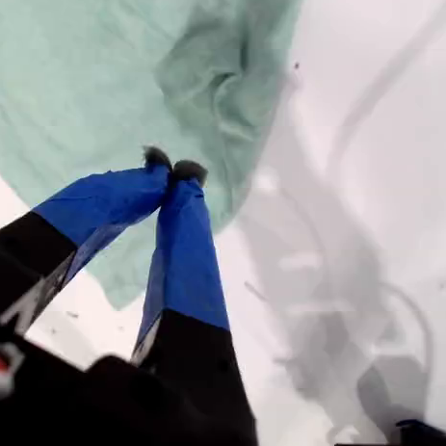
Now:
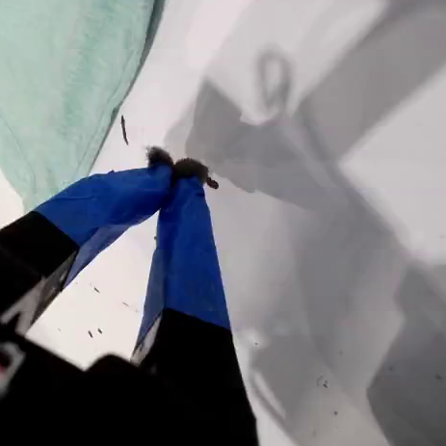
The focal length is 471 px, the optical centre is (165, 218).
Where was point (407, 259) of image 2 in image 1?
[390, 316]
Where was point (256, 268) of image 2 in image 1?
[300, 314]
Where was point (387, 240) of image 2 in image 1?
[380, 306]
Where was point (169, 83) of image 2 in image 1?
[253, 207]
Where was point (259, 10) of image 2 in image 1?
[322, 185]
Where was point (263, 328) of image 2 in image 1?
[300, 347]
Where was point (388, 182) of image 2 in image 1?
[384, 280]
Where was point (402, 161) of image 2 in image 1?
[392, 271]
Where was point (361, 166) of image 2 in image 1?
[371, 270]
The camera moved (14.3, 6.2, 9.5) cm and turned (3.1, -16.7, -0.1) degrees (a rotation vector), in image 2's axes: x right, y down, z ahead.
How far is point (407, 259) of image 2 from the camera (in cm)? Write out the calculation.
In image 1: (390, 316)
Lens distortion: small
Without the rotation = (390, 316) rotated by (-3.1, 16.7, 0.1) degrees = (598, 369)
Parallax in x = 598 - 407 = 191 px
Pixels from centre = 598 - 165 = 433 px
Depth = (focal length * move right - pixels from centre * move ahead) / parallax = (471 * 14.3 - 433 * 9.5) / 191 = (6735.3 - 4113.5) / 191 = 2621.8 / 191 = 13.7 cm
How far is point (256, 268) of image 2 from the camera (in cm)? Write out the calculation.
In image 1: (300, 314)
Lens distortion: small
Without the rotation = (300, 314) rotated by (-3.1, 16.7, 0.1) degrees = (470, 357)
Parallax in x = 470 - 256 = 214 px
Pixels from centre = 470 - 165 = 305 px
Depth = (focal length * move right - pixels from centre * move ahead) / parallax = (471 * 14.3 - 305 * 9.5) / 214 = (6735.3 - 2897.5) / 214 = 3837.8 / 214 = 17.9 cm
